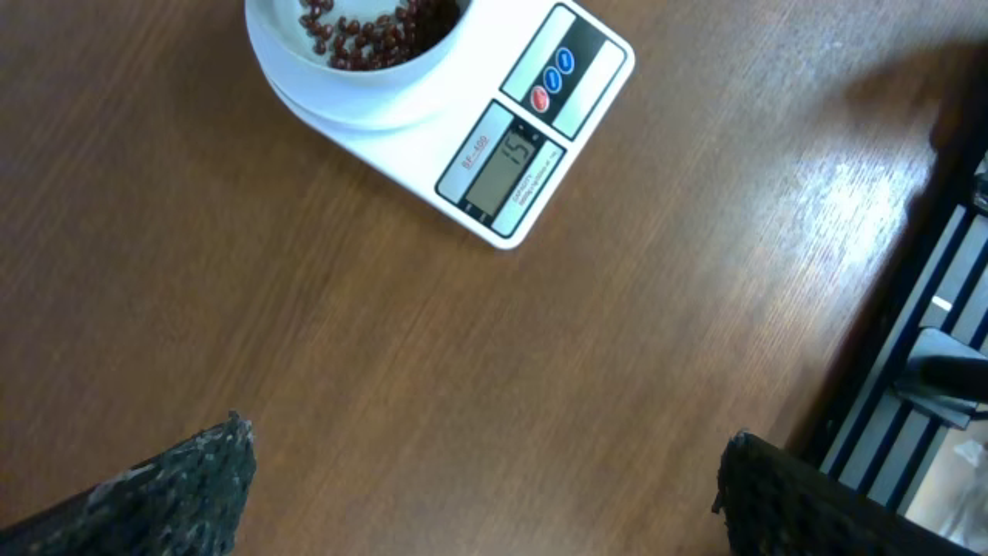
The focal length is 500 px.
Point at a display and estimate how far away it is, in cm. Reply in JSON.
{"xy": [510, 159], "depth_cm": 30.8}
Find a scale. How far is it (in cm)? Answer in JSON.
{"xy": [471, 130], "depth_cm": 30.4}
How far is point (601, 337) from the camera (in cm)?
32.2
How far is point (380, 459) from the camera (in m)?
0.316
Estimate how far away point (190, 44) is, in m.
0.325
